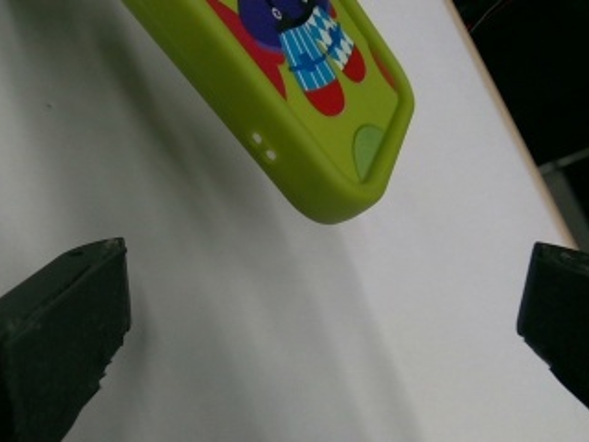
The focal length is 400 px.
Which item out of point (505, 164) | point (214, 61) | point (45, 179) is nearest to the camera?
point (214, 61)

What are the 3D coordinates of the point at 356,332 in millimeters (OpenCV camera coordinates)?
(26, 48, 172)

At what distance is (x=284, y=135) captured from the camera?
0.286 feet

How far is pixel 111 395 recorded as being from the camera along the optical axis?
0.106 meters

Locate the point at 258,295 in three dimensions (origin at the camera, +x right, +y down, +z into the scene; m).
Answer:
(-0.013, 0.027, 0.146)

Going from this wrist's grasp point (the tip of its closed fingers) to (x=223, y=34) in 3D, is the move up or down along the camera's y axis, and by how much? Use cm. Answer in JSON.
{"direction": "up", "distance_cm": 4.8}

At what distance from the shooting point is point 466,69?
0.378 meters

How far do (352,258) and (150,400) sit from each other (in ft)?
0.351

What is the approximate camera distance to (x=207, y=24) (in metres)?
0.081

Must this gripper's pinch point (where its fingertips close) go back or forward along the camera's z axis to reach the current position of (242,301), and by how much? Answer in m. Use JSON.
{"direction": "forward", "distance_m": 0.028}

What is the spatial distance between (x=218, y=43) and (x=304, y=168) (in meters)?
0.032

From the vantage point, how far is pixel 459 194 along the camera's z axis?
281 millimetres

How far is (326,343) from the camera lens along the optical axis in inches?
6.29

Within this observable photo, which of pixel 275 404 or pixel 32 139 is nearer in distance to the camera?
pixel 32 139

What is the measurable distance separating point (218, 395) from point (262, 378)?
18 mm

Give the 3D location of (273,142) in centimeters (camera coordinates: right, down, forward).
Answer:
(-0.5, -1.7, 8.8)

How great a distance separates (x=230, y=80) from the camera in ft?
0.278

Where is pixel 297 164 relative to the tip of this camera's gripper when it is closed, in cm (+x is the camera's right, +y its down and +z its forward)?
(-0.5, -2.1, -2.3)

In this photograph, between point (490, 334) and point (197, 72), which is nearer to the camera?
point (197, 72)

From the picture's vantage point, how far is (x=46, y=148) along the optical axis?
0.376ft

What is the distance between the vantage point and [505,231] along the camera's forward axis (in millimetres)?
310

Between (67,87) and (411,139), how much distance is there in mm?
203

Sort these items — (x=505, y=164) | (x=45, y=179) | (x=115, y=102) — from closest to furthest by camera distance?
1. (x=45, y=179)
2. (x=115, y=102)
3. (x=505, y=164)

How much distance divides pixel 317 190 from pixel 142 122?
80mm

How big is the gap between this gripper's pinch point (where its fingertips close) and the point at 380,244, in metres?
0.099

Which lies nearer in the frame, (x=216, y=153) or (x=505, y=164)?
(x=216, y=153)

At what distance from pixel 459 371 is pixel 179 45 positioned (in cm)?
20.6
